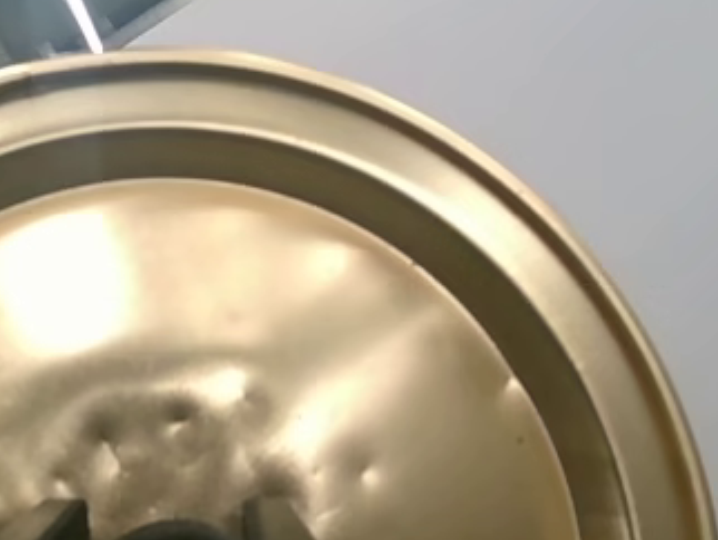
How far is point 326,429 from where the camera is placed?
14.3cm

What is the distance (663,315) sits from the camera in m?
0.42

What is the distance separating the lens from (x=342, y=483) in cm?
14.2

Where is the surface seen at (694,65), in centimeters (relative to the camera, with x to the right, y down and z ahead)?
(15.4, -9.4, 42.7)

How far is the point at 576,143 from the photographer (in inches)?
16.40

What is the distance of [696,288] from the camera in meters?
0.43

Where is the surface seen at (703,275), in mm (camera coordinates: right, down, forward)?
(159, 3, 427)

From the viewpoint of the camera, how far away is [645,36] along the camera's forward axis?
16.67 inches

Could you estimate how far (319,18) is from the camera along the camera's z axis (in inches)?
15.49

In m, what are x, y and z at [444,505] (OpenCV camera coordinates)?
(0.014, 0.039, 0.145)

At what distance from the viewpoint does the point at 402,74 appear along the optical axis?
1.315 feet

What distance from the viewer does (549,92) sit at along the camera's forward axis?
0.41 metres

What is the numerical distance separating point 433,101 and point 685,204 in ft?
0.42
